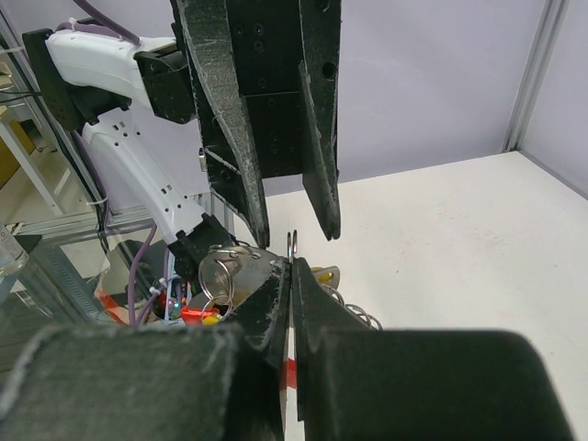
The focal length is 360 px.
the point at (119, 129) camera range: 47.5 centimeters
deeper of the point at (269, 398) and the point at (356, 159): the point at (356, 159)
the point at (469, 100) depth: 82.4 centimeters
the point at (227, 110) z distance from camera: 16.1 centimeters
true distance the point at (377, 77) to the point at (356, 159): 19.6 centimeters
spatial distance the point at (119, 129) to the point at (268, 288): 45.6 centimeters
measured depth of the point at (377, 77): 75.5 centimeters
